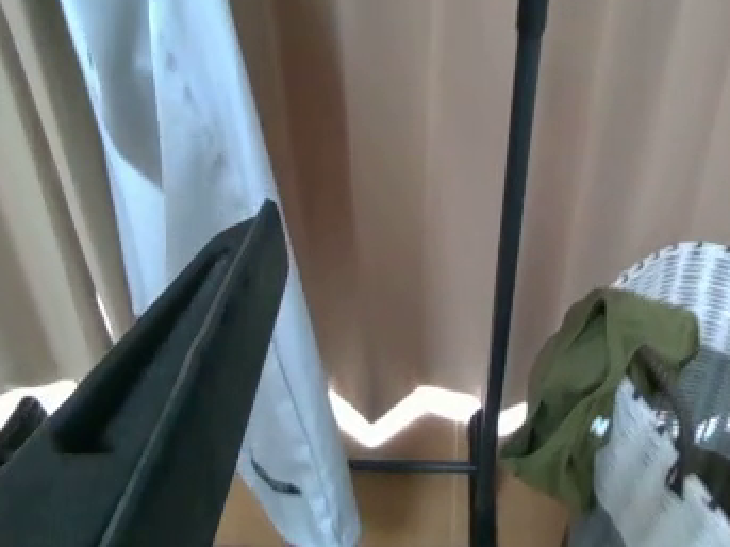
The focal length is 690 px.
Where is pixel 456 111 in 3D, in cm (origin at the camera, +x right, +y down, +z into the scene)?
(11.8, -20.5, 86.5)

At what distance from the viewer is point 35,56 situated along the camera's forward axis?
2.700 ft

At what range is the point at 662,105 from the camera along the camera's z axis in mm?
833

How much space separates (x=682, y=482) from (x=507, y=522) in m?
0.497

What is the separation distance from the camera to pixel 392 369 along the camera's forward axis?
1143mm

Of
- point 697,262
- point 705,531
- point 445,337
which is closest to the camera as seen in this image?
point 705,531

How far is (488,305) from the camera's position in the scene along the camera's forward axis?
104.9 cm

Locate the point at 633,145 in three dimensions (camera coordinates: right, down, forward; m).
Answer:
(0.356, -0.171, 0.870)

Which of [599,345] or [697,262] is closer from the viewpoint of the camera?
[599,345]

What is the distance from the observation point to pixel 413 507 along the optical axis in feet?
3.301

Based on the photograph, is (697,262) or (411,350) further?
(411,350)

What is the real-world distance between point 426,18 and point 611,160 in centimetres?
30.8

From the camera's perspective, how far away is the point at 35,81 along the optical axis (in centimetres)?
84.5

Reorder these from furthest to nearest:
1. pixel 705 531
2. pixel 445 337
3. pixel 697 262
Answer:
pixel 445 337 > pixel 697 262 > pixel 705 531

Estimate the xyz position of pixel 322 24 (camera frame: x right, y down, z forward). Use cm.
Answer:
(-4.6, -28.9, 81.4)

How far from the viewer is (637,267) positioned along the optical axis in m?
0.839

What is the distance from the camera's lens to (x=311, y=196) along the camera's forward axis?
950 mm

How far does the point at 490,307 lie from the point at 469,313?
0.122ft

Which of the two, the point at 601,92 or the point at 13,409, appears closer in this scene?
the point at 601,92

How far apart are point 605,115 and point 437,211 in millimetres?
262

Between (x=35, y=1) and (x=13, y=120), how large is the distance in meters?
0.140

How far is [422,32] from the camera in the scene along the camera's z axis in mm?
811

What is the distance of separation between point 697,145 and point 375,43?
440 millimetres
